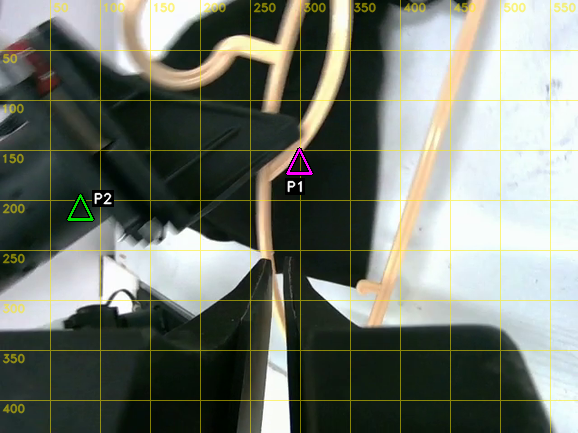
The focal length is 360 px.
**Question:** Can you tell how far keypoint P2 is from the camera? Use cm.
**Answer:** 15.8 centimeters

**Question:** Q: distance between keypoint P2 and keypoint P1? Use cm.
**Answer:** 19.4 centimeters

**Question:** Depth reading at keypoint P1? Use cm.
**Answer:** 31.7 centimeters

